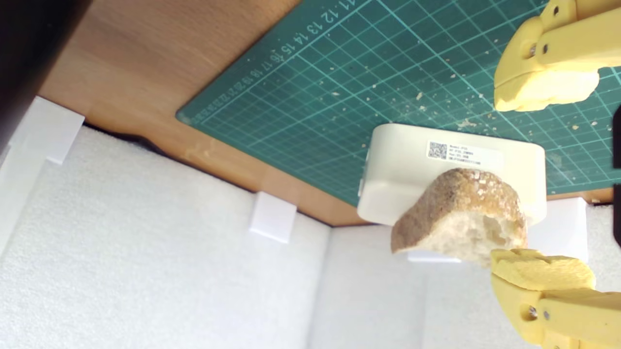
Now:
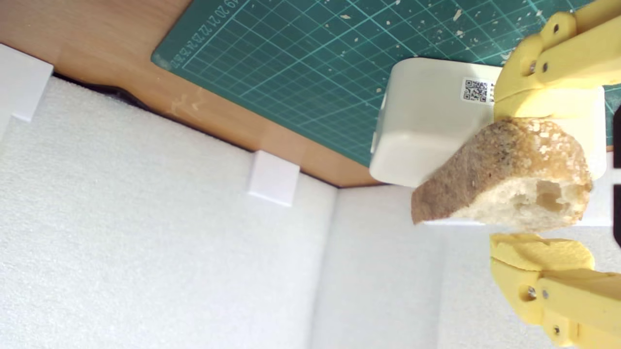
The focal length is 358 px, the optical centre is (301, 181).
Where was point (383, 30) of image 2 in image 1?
[364, 103]
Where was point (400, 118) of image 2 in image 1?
[380, 169]
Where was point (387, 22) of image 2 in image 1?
[367, 98]
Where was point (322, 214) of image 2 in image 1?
[316, 251]
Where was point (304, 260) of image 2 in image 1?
[299, 294]
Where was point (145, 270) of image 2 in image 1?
[153, 300]
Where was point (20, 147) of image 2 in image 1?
[51, 186]
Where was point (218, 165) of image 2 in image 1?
[223, 204]
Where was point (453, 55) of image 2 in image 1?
[420, 122]
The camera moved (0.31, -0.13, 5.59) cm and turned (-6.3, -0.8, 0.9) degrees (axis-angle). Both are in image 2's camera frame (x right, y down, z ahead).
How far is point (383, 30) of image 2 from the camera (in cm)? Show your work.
Same point in image 1: (364, 103)
Lens distortion: small
With the camera's turn undone = (364, 103) rotated by (6.3, 0.8, -0.9) degrees = (370, 59)
Shift in y = 59 - 30 = 29 px
Pixels from centre = 59 - 181 = -122 px
Depth = (focal length * move down - pixels from centre * move ahead) / shift = (358 * (-0.13) - (-122) * 5.59) / 29 = (-46.54 - (-681.98)) / 29 = 635.44 / 29 = 21.9 cm
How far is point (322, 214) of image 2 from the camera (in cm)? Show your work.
Same point in image 1: (316, 251)
Lens distortion: small
With the camera's turn undone = (316, 251) rotated by (6.3, 0.8, -0.9) degrees = (322, 211)
Shift in y = 211 - 214 = -3 px, too small to triangulate
Depth ≈ 59.7 cm
